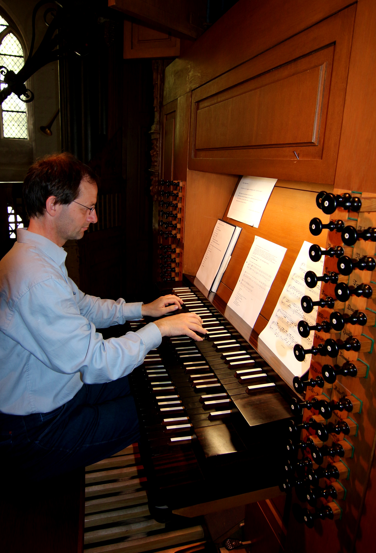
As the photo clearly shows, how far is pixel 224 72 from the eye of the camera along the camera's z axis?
1.89 meters

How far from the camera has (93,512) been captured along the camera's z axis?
73.8 inches

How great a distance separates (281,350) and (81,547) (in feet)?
3.11

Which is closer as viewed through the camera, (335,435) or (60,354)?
(335,435)

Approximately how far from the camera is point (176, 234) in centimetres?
280

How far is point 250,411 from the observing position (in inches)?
48.3

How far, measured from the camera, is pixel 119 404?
166 cm

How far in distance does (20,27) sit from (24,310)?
6.32 metres

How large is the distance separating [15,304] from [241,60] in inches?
55.9

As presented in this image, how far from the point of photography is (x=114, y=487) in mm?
2006

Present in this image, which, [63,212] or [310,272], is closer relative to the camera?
[310,272]

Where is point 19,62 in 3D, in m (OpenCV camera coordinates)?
(-2.78, -3.54, 6.12)

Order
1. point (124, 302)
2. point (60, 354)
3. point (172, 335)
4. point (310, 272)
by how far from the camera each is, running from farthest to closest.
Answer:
point (124, 302) → point (172, 335) → point (60, 354) → point (310, 272)

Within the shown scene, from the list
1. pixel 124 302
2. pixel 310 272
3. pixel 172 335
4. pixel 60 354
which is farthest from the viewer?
pixel 124 302

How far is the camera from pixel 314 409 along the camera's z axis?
43.3 inches

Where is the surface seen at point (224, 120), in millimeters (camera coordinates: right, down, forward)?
(190, -804, 1907)

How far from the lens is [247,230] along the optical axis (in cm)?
205

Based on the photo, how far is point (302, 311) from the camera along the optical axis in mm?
1410

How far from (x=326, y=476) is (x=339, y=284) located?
578 mm

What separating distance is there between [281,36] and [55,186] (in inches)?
42.0

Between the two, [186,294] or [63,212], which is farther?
[186,294]

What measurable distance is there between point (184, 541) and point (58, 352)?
1246 millimetres

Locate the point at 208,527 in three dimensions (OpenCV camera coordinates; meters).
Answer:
(0.11, 1.29, 1.91)
